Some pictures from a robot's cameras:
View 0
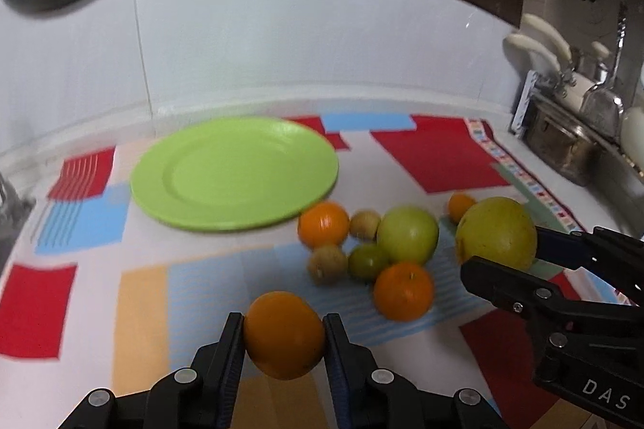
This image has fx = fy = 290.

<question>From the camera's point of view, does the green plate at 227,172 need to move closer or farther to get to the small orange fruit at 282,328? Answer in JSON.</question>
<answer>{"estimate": "closer"}</answer>
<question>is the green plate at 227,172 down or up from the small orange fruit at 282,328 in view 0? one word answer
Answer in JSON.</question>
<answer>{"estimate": "up"}</answer>
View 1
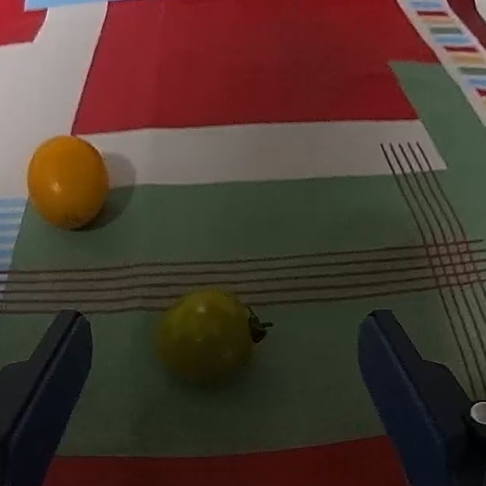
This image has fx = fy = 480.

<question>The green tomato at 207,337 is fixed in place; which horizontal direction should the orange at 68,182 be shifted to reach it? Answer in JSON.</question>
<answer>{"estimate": "right"}</answer>
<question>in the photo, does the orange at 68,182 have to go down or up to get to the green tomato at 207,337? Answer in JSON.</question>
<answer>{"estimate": "down"}</answer>
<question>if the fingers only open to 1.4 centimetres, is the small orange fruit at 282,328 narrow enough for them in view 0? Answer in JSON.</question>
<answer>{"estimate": false}</answer>
